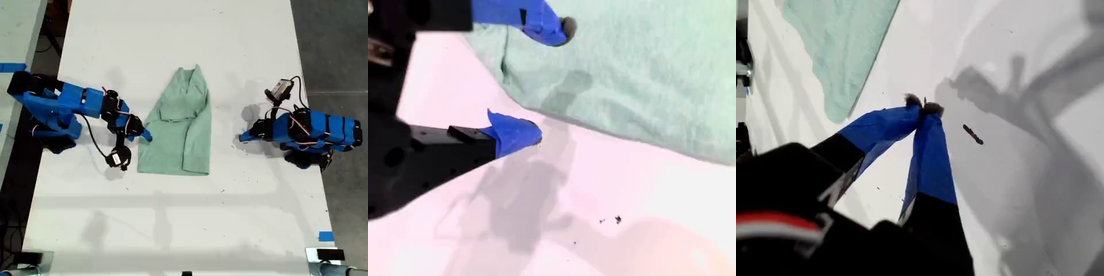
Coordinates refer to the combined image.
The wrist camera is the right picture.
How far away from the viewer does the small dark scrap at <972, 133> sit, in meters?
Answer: 0.194 meters.
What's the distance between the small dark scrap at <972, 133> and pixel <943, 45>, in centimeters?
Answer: 6.5 centimeters.
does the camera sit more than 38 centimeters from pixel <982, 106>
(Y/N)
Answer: N.
